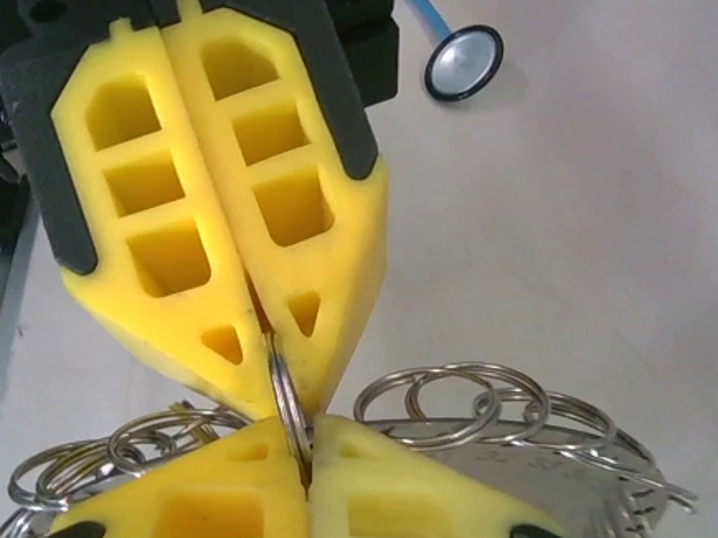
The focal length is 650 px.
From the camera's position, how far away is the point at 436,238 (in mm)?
294

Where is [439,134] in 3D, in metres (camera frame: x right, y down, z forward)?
(0.041, -0.069, 0.332)

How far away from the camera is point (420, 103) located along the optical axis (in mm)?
346

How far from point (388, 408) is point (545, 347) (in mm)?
65

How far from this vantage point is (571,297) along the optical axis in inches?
10.71

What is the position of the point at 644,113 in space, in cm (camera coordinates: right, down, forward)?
(14.2, -7.9, 33.3)

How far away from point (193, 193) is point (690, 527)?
0.670 feet

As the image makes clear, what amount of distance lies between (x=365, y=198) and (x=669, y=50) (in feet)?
1.088

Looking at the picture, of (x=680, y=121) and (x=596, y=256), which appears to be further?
(x=680, y=121)

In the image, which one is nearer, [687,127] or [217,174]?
[217,174]

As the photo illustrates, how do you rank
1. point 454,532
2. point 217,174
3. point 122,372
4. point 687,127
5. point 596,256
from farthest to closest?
point 687,127 → point 596,256 → point 122,372 → point 217,174 → point 454,532

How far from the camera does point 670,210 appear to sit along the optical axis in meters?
0.295

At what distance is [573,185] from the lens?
0.307 meters

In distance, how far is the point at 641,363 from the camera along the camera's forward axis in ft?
0.835

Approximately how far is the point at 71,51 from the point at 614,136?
0.938 feet

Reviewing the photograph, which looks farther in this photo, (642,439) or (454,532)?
(642,439)

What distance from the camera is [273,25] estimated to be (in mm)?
100

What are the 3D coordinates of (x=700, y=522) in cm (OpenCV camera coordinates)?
(10.8, 8.0, 22.2)

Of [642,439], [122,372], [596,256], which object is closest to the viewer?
[642,439]

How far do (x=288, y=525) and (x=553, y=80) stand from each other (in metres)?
0.332

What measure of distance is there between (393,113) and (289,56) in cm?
25.2

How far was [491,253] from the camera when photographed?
11.31 inches

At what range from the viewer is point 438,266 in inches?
11.20
